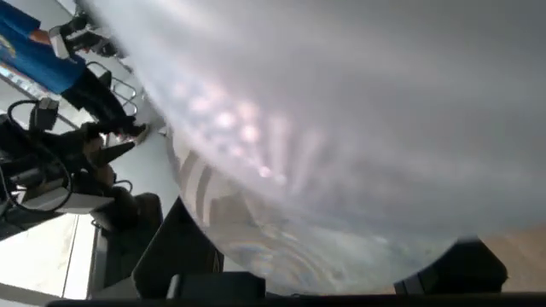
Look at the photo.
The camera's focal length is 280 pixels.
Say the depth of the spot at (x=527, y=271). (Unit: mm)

Somewhere near 333 mm.

